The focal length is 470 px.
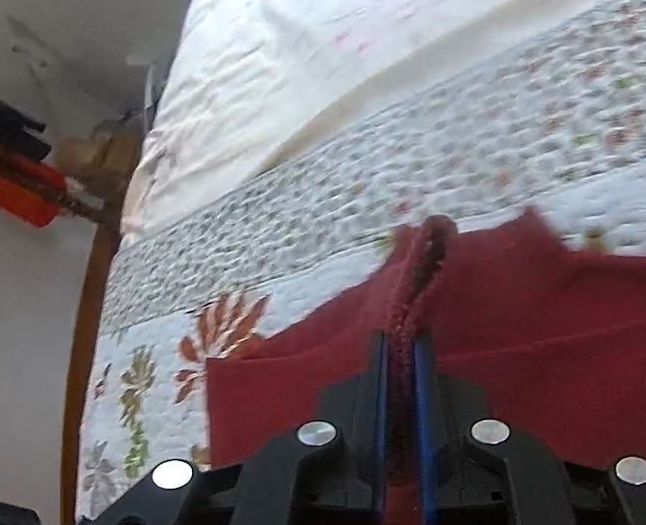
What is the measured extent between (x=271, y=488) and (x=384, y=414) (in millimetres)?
30

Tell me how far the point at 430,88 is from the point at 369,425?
1.440ft

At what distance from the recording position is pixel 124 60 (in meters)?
2.106

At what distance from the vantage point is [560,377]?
0.257 m

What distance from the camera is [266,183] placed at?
0.615 meters

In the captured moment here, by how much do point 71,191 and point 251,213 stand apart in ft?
5.704

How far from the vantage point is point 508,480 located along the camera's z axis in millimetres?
66

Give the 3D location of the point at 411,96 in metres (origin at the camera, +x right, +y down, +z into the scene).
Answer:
(0.092, -0.178, 0.474)

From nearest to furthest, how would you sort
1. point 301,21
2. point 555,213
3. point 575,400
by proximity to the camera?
point 575,400, point 555,213, point 301,21

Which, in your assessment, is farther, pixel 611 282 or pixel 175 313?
pixel 175 313

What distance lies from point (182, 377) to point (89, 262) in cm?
181.2

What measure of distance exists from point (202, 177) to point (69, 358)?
1673mm

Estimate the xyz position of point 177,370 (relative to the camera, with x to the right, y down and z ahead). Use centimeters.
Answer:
(-20.0, 14.6, 59.9)

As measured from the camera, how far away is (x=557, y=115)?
33.6cm

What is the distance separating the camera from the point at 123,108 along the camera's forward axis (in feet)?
7.874

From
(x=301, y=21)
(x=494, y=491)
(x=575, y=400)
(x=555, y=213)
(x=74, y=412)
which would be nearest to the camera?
(x=494, y=491)

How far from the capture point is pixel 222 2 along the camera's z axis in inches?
40.46

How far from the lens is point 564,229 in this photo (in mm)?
304

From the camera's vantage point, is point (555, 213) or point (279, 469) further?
point (555, 213)

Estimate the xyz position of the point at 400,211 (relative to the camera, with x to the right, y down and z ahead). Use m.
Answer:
(0.072, -0.047, 0.427)

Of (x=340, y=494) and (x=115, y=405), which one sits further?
(x=115, y=405)

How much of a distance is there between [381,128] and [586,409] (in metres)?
0.358

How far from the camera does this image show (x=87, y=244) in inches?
84.22
